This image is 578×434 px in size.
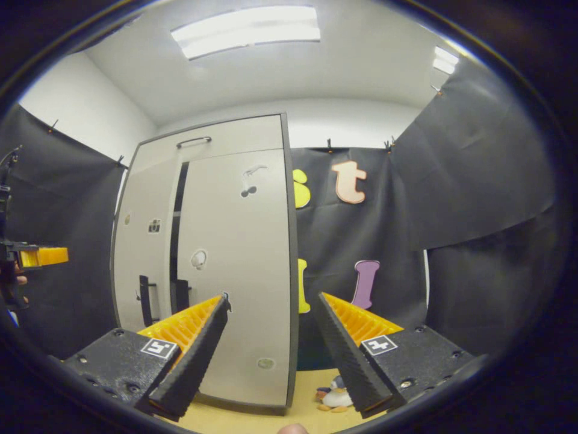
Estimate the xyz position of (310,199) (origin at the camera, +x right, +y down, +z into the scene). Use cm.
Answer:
(11.2, -10.0, 98.3)

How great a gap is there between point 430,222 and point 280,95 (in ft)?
5.346

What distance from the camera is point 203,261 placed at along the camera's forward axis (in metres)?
0.374

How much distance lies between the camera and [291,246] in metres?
0.381

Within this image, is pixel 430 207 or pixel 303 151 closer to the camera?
pixel 430 207

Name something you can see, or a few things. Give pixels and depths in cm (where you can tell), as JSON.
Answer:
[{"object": "cabinet", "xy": [217, 136], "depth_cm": 49.2}, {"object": "small penguin toy", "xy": [334, 398]}]

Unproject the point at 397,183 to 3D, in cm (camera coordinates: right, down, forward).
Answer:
(60.6, -20.9, 92.5)

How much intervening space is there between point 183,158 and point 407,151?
1.031 metres

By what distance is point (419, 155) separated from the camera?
73.2 cm

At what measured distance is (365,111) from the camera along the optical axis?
1342mm

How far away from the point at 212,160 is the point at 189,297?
390 mm

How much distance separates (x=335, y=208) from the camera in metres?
0.945

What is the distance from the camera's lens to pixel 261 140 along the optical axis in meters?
0.475

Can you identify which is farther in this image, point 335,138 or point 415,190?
point 335,138

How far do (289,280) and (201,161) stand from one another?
0.406m

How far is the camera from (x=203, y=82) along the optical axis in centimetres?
110.9

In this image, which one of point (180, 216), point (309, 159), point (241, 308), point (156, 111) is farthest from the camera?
point (156, 111)

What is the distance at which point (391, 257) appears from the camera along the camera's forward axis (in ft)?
2.724
